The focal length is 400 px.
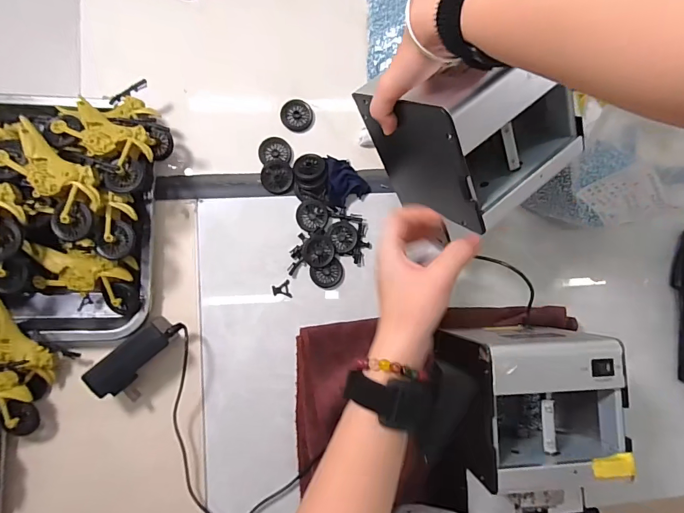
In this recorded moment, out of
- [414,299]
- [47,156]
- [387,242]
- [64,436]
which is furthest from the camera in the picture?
[64,436]

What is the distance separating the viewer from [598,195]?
42.1cm

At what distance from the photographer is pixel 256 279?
463mm

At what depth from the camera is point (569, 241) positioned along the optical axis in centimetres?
50.4

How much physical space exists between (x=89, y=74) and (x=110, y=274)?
243 mm

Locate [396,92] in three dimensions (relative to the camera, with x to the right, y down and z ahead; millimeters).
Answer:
(42, -128, 311)

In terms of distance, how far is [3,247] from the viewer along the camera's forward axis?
14.47 inches

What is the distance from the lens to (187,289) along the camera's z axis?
1.500 ft

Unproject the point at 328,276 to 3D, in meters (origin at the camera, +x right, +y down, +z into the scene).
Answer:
(-0.016, 0.023, 0.474)

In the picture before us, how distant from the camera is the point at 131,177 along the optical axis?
0.388 m

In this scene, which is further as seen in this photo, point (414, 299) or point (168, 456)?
point (168, 456)

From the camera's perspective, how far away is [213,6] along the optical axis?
48.6cm

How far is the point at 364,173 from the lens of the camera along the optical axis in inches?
19.43

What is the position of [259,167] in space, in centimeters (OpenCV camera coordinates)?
(-9.7, -10.4, 47.0)

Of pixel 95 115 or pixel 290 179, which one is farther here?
pixel 290 179

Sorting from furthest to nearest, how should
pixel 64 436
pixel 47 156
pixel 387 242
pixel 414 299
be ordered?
pixel 64 436 > pixel 47 156 > pixel 387 242 > pixel 414 299

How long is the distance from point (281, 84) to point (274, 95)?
0.017m

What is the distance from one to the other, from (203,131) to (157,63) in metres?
0.095

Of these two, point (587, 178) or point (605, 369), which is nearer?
point (605, 369)

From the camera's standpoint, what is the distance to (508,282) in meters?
0.482

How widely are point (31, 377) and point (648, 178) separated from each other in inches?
25.26

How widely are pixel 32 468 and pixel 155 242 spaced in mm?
266

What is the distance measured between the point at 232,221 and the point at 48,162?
7.00 inches
